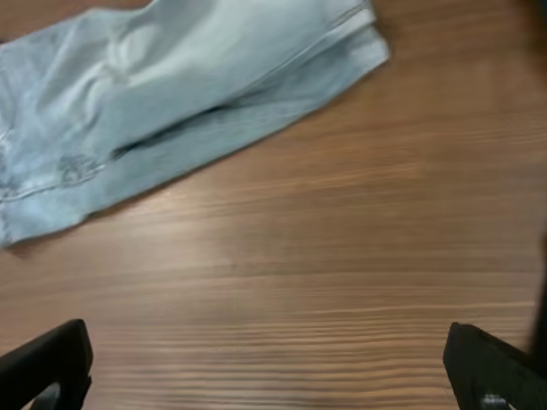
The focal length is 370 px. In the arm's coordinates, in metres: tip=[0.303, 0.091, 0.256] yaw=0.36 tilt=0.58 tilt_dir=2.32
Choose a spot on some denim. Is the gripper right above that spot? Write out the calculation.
Denim: pixel (103, 104)
Going straight down, the gripper lands at: (343, 268)
Offset right in the picture ≈ -0.256 m
Offset up in the picture ≈ 0.174 m
Picture right, in the arm's axes = (cos(yaw), sin(yaw)) = (cos(0.36), sin(0.36)) = (0.936, 0.352)
Picture up, in the arm's axes = (-sin(yaw), cos(yaw)) = (-0.352, 0.936)
Move = offset right × picture right + offset up × picture up = -0.256 × (0.936, 0.352) + 0.174 × (-0.352, 0.936) = (-0.301, 0.073) m
Goal = tip + move = (0.303, 0.091) + (-0.301, 0.073) = (0.002, 0.164) m
Length of the move = √((-0.301)² + 0.073²) = 0.310 m
Lined up (within 0.02 m)? 0.310 ≥ 0.02, so no
